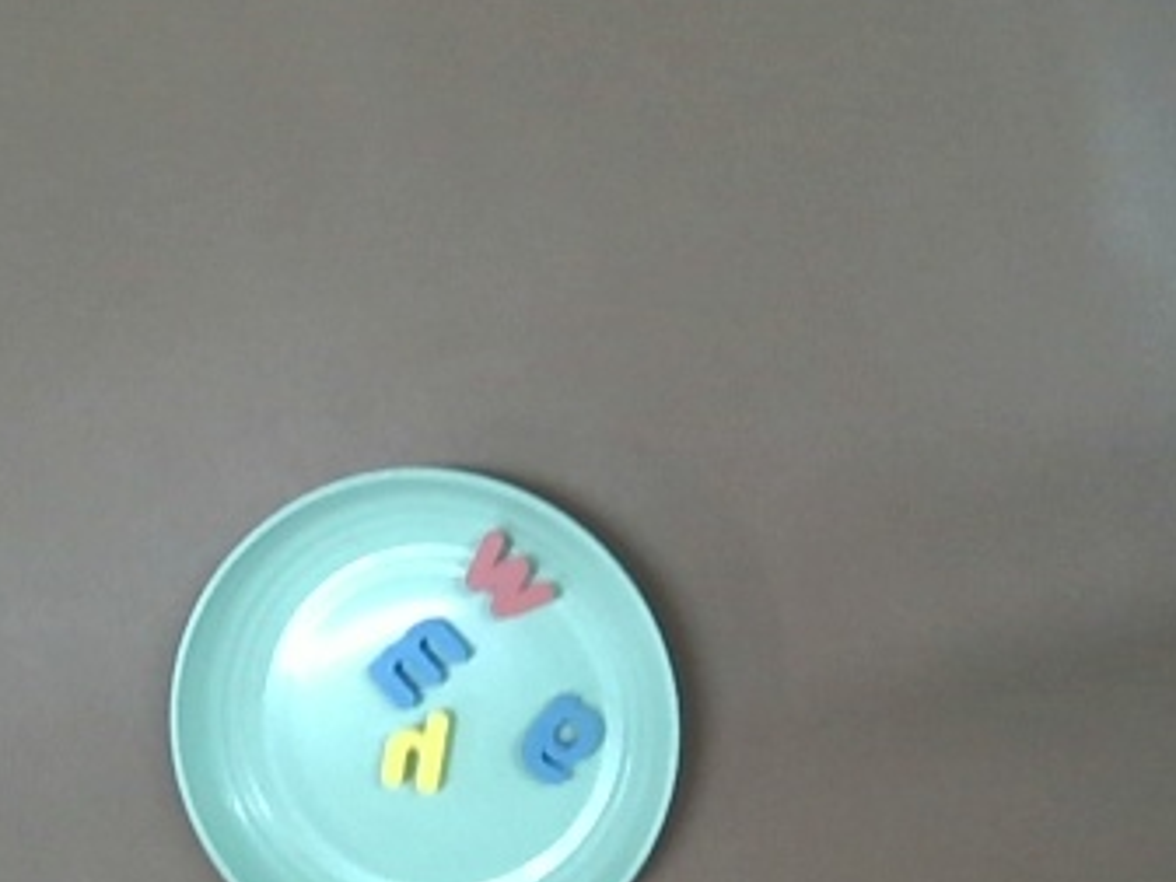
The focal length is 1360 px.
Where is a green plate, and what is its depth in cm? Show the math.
Position in the image: (404, 855)
Opposite edges: (173, 724), (677, 724)
Apparent size = 677 - 173 = 504 px
Real size ~ 19.9 cm
Distance = focal length * real size / apparent size = 1360 * 19.9 / 504 = 53.7 cm
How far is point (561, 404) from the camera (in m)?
0.532
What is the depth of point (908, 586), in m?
0.522
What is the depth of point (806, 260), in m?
0.516
